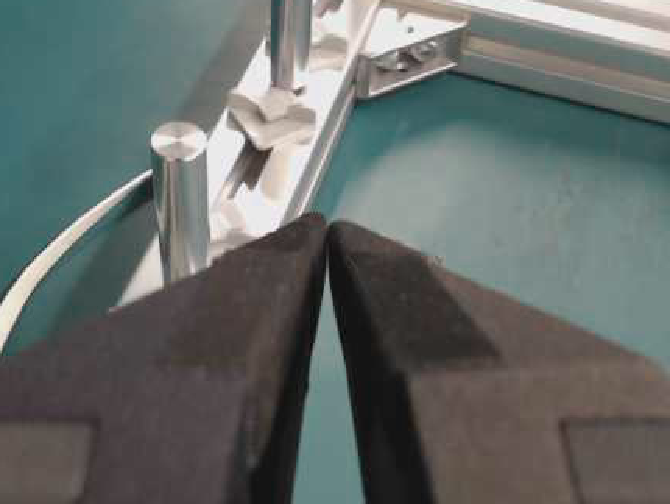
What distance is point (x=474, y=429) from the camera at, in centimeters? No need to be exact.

9 cm

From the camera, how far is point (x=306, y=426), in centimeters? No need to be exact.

24 cm

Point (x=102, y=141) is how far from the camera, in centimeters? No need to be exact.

29 cm

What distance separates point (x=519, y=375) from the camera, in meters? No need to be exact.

0.09 m

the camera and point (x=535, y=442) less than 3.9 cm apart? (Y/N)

N

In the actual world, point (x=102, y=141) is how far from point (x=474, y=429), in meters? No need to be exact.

0.22 m

